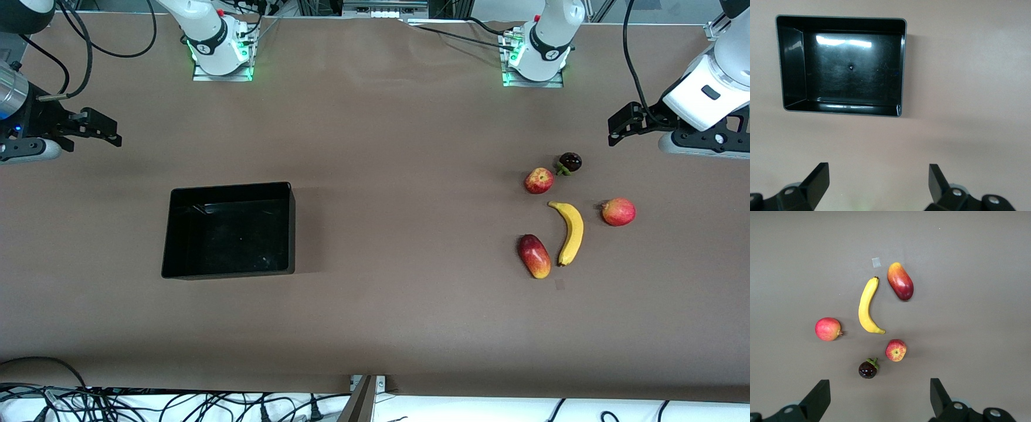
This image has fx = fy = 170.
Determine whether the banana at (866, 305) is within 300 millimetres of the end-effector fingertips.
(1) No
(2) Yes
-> 1
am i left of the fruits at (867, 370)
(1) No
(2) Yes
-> 1
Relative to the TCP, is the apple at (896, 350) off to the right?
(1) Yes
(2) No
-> 1
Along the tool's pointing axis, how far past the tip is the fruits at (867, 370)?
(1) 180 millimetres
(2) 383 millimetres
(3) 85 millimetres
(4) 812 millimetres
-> 2
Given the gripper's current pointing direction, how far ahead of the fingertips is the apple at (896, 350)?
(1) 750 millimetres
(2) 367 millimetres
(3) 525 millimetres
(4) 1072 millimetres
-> 2
